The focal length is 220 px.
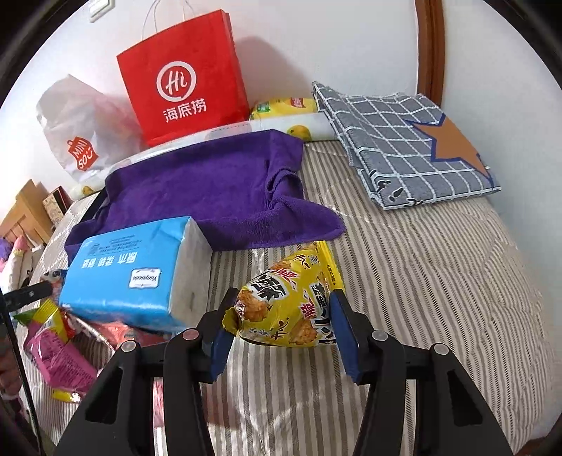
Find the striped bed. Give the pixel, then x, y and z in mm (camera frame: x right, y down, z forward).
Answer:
(438, 280), at (139, 38, 159)

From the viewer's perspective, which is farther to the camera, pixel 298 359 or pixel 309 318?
pixel 298 359

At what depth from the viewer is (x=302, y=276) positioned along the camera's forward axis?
0.111 m

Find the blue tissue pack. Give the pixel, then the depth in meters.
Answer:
[133, 274], 0.125 meters

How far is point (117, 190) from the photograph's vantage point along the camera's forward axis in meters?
0.309

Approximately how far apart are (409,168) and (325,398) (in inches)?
10.27

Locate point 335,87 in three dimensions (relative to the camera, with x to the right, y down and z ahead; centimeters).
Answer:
(12.0, -36.4, 41.8)

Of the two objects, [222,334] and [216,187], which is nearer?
[222,334]

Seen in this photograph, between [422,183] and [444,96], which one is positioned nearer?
[422,183]

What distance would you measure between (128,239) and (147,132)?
0.341 meters

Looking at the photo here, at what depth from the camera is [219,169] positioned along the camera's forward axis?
0.303m

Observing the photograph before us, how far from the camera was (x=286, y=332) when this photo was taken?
0.096 meters

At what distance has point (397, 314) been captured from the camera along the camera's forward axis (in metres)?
0.148

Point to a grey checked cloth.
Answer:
[403,140]

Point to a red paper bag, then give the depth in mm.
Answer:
[183,81], 278 mm

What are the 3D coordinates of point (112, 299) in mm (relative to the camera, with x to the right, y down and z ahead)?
(-124, 43, 114)

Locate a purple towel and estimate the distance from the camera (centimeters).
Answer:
[210, 185], 27.9 centimeters

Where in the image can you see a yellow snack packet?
[291,280]

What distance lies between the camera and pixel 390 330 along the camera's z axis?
140 mm

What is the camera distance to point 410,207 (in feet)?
0.724

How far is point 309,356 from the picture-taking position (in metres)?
0.136

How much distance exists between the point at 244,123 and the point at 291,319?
1.113 feet

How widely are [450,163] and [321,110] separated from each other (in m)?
0.254
